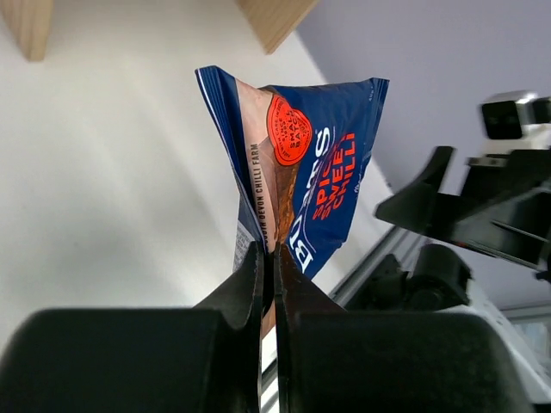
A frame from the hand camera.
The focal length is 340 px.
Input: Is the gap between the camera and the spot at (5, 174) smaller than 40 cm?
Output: yes
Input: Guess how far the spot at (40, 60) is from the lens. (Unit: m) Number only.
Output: 0.351
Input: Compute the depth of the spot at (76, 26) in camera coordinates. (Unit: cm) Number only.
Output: 39.3
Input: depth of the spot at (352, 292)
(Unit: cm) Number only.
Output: 51.0
